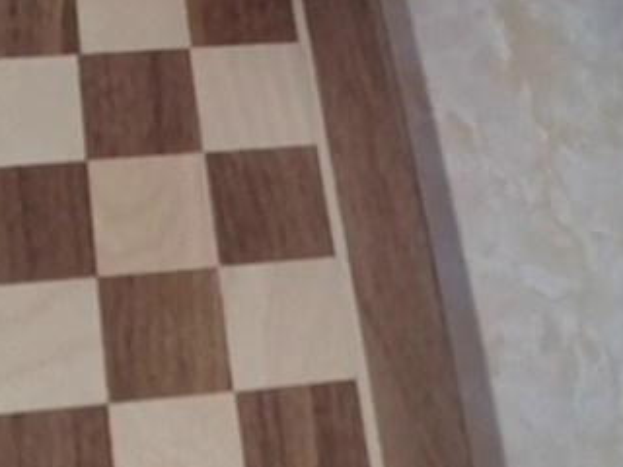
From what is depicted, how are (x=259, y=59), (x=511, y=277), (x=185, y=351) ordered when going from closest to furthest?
(x=185, y=351), (x=259, y=59), (x=511, y=277)

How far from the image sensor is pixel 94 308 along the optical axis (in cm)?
23.2

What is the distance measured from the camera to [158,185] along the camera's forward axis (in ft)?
0.803

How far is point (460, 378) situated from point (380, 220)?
0.168 feet

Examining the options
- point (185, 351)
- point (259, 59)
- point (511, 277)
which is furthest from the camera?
point (511, 277)

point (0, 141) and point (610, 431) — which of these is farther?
point (610, 431)

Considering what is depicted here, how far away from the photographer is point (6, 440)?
0.217m

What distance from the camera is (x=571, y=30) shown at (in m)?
0.317

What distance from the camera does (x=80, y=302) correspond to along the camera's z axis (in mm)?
231

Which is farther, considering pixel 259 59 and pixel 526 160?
pixel 526 160

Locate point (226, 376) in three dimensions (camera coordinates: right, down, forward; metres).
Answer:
(-0.020, 0.034, 0.233)

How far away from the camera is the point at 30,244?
9.18 inches

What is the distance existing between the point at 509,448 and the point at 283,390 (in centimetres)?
7.1

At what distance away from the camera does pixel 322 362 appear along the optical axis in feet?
0.784

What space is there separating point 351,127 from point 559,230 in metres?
0.075

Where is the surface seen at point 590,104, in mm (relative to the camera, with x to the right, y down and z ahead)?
(88, -40, 308)

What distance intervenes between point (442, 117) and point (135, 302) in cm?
11.4

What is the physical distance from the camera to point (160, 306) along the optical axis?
9.26 inches

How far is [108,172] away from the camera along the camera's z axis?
24.3cm

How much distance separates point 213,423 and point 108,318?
35mm

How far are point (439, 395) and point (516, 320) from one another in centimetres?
4.8

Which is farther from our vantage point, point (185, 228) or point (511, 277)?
point (511, 277)

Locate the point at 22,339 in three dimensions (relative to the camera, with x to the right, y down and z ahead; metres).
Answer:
(-0.067, 0.025, 0.225)
